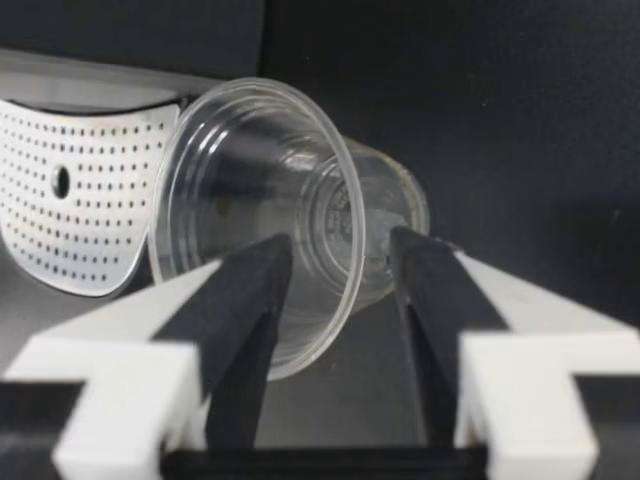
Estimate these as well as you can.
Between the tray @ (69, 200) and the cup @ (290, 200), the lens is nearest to the cup.
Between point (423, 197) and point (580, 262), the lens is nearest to point (580, 262).
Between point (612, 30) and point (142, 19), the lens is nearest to point (612, 30).
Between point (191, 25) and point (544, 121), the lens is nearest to point (544, 121).
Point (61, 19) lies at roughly 8.2 inches from the camera.
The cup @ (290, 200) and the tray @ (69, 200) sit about 6.0 inches from each other.
